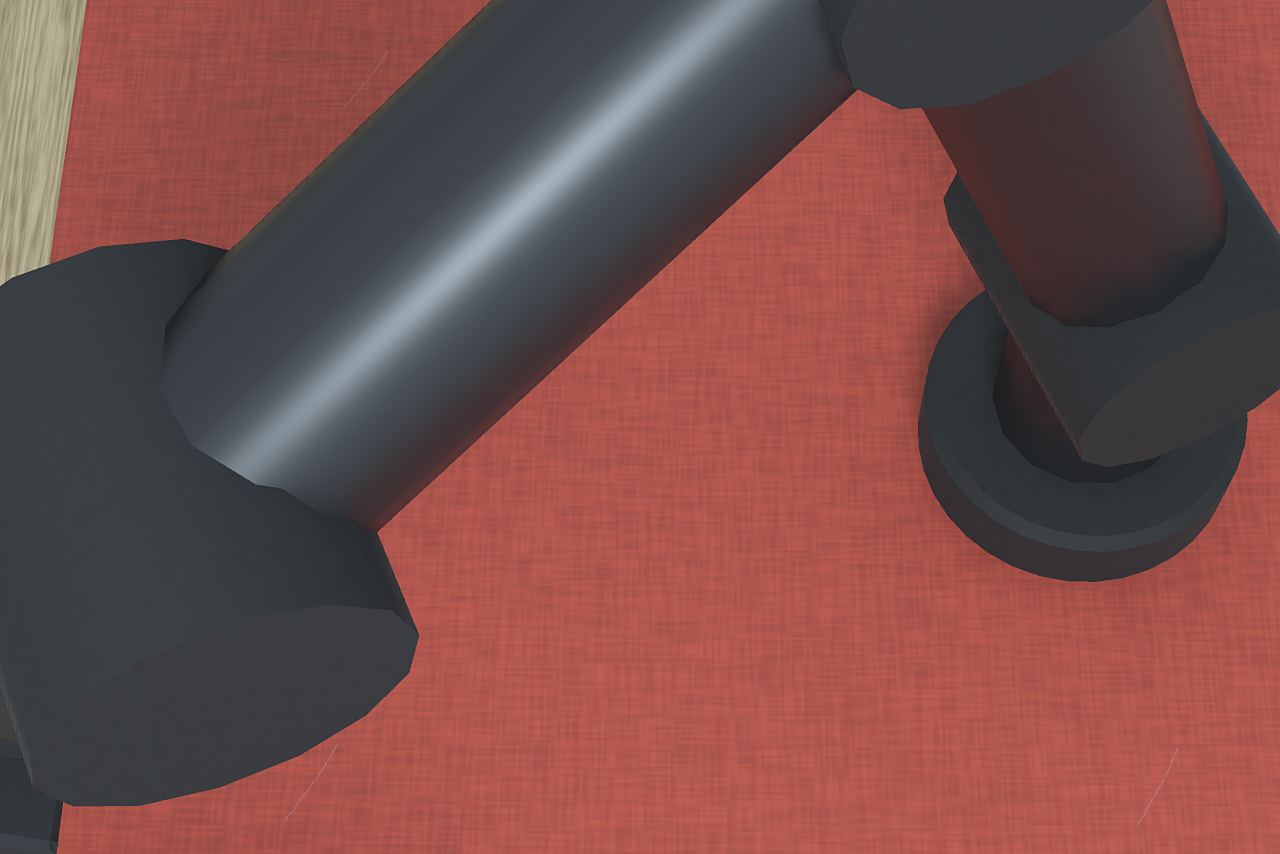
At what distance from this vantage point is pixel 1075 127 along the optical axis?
0.55m

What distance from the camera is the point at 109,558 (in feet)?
1.50

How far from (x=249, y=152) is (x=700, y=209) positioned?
0.45 metres

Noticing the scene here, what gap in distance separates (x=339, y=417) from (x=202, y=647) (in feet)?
0.17

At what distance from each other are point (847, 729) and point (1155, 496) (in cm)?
13.0

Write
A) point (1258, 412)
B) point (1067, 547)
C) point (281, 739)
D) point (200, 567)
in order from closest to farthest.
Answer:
point (200, 567), point (281, 739), point (1067, 547), point (1258, 412)

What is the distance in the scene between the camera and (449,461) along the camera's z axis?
496 millimetres

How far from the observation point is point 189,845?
0.77 meters

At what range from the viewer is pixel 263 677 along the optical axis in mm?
478

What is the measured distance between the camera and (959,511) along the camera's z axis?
80.4 centimetres

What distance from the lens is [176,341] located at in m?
0.48

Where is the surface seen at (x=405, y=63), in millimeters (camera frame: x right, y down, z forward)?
(-92, -142, 910)

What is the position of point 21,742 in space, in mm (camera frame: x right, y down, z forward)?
(-127, 65, 476)

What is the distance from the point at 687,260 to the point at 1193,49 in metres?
0.22

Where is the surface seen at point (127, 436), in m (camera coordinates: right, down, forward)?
(-0.103, 0.002, 0.468)

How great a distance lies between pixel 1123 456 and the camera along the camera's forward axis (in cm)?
72.4

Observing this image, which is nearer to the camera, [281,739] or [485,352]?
[485,352]

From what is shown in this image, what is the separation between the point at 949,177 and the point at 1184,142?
28.2cm

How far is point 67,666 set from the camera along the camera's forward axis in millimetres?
454

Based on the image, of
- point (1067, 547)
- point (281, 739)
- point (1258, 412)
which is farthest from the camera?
point (1258, 412)

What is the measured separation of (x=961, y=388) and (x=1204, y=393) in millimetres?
116

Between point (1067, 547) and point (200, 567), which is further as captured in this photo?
point (1067, 547)
